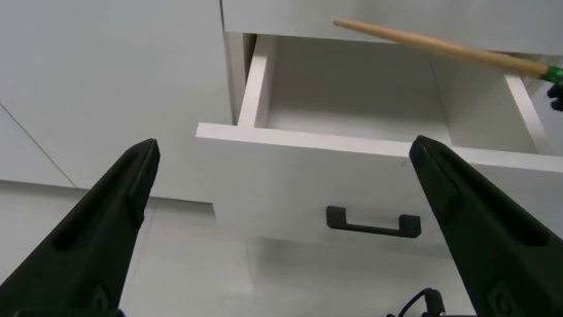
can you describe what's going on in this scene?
a white drawer with a black handle is pulled open and looks empty inside. a wooden stick with a green part at one end reaches in from the right above it. two dark gripper fingers frame the view, with a pale floor below.
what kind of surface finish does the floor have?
smooth and a bit shiny
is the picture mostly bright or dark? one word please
bright
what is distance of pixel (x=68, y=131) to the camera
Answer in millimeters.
475 mm.
